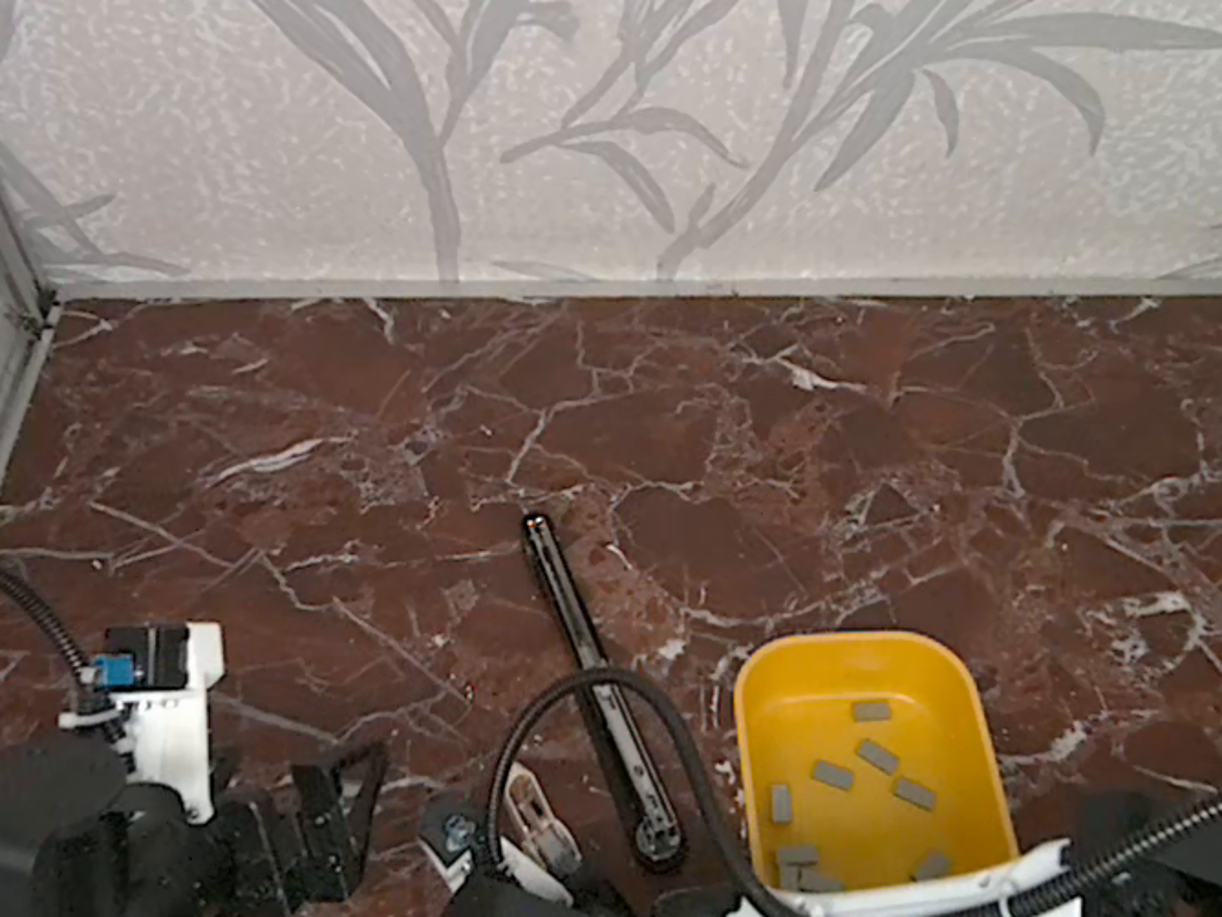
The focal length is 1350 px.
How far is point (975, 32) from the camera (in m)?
1.083
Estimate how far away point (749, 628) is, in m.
1.020
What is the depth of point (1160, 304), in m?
1.238
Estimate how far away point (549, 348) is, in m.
1.200
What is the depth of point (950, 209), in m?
1.228
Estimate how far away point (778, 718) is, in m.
0.950
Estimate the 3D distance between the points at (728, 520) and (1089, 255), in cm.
46.3
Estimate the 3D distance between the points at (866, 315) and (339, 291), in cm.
48.9
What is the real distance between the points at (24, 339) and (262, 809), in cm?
79.4
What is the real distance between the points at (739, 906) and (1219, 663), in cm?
55.6
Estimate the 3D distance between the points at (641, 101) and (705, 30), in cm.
8.6
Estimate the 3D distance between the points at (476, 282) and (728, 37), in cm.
34.4
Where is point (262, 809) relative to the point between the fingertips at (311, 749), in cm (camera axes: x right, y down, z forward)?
0.2, 0.0, -10.7
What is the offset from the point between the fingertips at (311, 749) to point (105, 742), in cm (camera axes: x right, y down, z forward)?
-4.6, -4.6, -17.0
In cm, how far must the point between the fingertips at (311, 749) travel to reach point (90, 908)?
19.2
